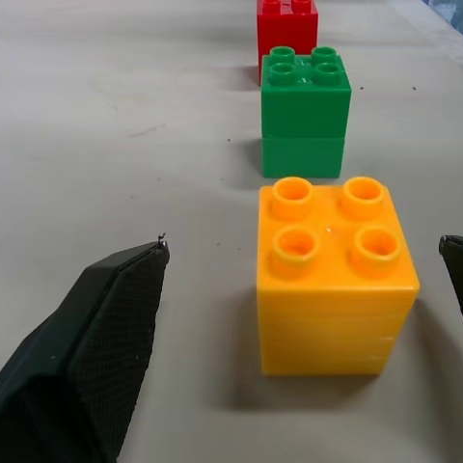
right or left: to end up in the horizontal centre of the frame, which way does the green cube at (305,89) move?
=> left
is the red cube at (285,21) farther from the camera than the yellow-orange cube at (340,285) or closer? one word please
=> farther
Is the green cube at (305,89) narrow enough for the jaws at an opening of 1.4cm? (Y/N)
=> N
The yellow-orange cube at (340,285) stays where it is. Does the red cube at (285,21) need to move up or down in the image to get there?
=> down
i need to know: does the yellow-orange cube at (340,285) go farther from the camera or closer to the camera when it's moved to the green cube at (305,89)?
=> farther
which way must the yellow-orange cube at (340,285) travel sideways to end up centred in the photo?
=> left
